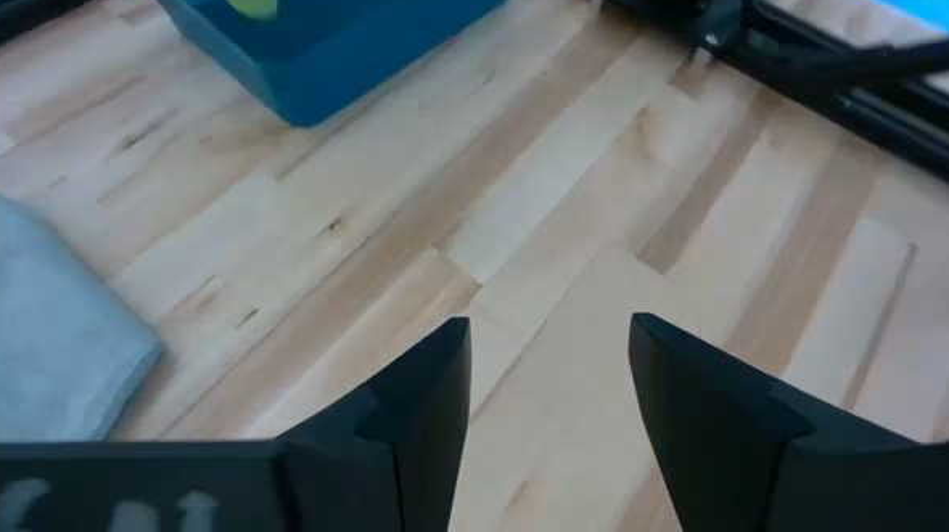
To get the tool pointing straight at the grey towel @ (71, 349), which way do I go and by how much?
Jog 238 mm to the left and 88 mm down.
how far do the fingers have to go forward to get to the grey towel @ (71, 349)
I'd say 141 mm.
